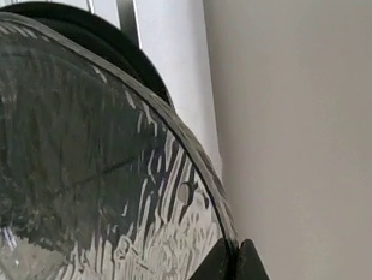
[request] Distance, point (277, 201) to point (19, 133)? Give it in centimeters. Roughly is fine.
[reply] Around 47cm
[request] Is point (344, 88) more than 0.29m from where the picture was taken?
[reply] Yes
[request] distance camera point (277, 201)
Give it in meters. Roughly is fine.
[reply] Around 0.63m
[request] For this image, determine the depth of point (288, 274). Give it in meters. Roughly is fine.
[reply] Around 0.65m
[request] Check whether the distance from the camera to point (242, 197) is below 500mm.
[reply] No
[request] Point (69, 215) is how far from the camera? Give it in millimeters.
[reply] Around 198mm
